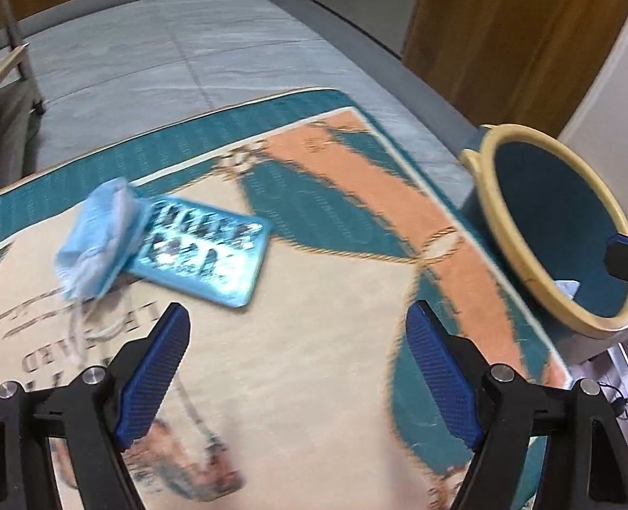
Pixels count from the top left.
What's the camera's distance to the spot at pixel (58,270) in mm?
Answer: I'd say 170 mm.
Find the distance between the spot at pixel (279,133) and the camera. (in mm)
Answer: 280 mm.
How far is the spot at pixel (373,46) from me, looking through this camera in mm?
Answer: Somewhere near 727 mm.
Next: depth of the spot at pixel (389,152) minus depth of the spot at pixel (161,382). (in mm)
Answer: The spot at pixel (389,152) sits 203 mm further back.
